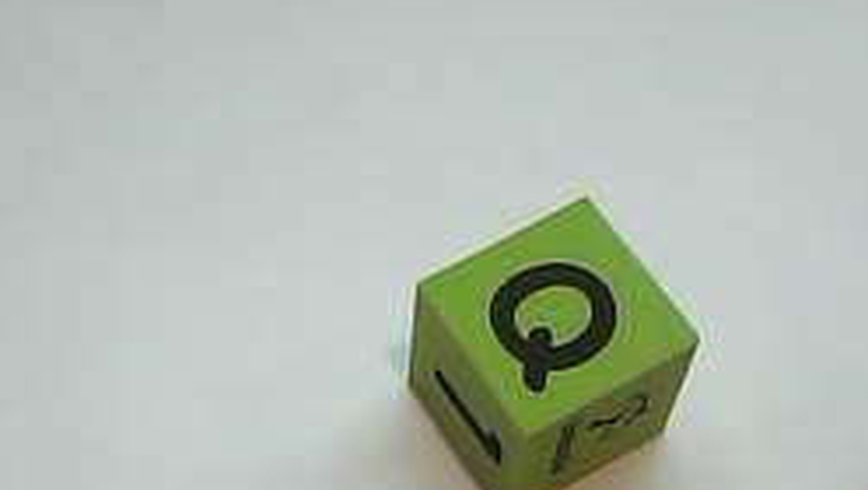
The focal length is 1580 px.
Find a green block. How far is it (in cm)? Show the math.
Pixel: (554, 351)
Endpoints: (436, 416), (659, 291)
Apparent size = √((659 - 436)² + (416 - 291)²) = 256 px
Physical size ≈ 6.7 cm
Distance = focal length × physical size / apparent size = 1580 × 6.7 / 256 = 41.4 cm
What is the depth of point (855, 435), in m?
0.434
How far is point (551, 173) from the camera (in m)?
0.477
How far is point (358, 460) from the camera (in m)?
0.431
